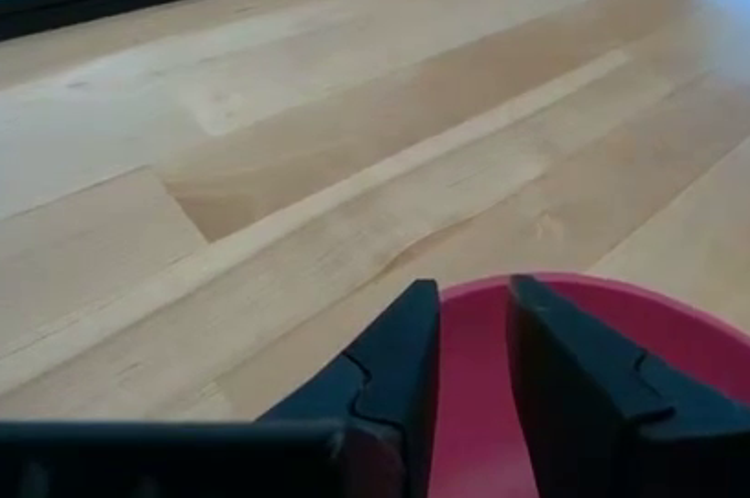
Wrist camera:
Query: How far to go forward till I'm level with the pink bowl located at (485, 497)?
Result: ~3.2 centimetres
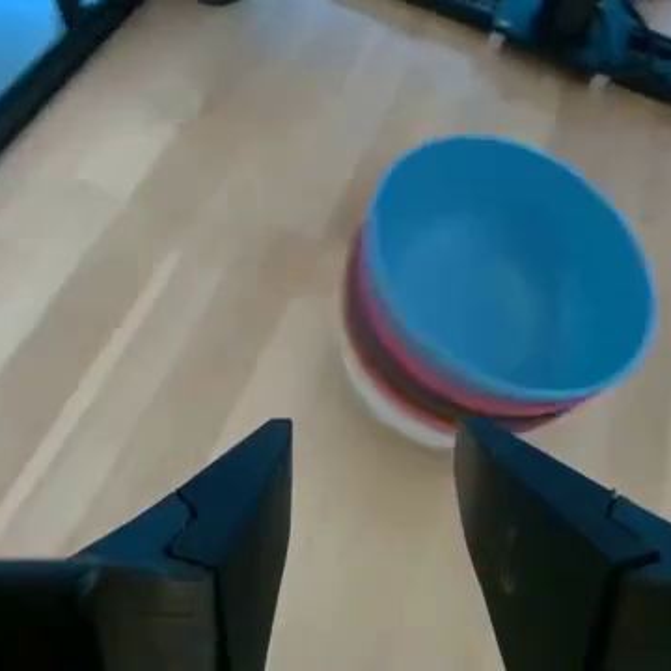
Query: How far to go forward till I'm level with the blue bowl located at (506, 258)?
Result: ~25.6 centimetres
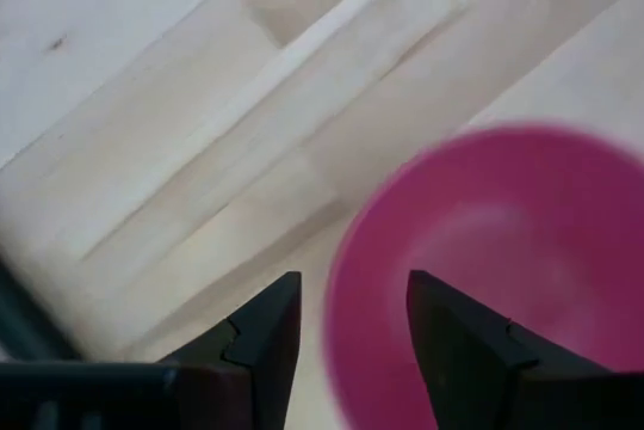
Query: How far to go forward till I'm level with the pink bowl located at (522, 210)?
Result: ~7.9 centimetres
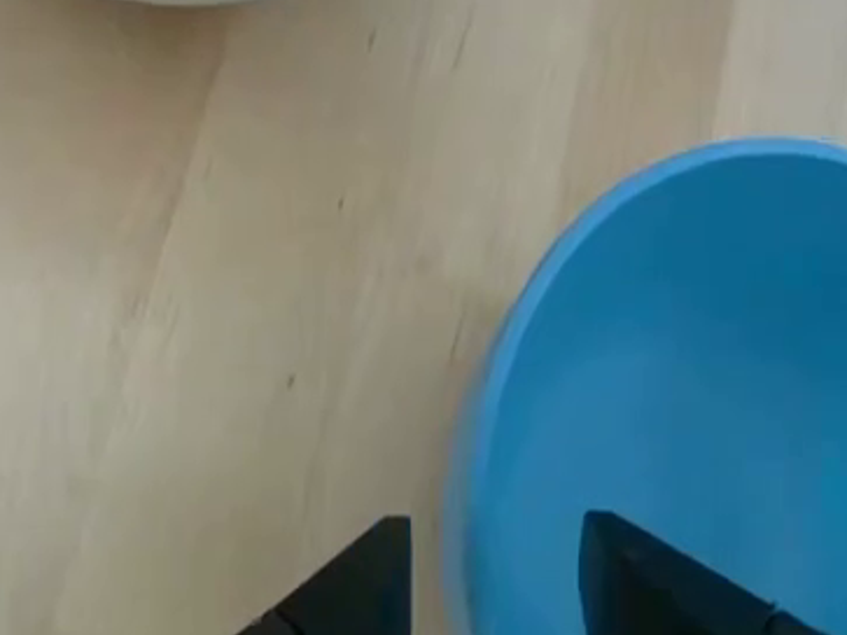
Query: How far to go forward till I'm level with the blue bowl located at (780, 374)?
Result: ~10.2 centimetres
